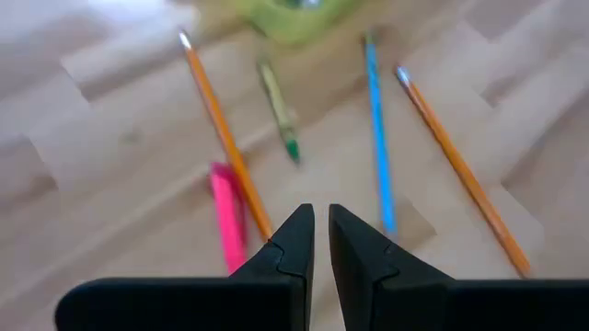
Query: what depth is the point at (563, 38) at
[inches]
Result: About 12.0 inches from the camera.
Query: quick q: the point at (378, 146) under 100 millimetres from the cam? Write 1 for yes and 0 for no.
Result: 0
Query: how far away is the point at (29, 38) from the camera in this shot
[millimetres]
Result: I'd estimate 210 millimetres.
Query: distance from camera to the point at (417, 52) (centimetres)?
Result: Its depth is about 26.4 centimetres.
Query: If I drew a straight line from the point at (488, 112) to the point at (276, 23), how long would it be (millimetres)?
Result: It's about 192 millimetres.
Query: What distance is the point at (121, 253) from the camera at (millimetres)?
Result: Somewhere near 167 millimetres.
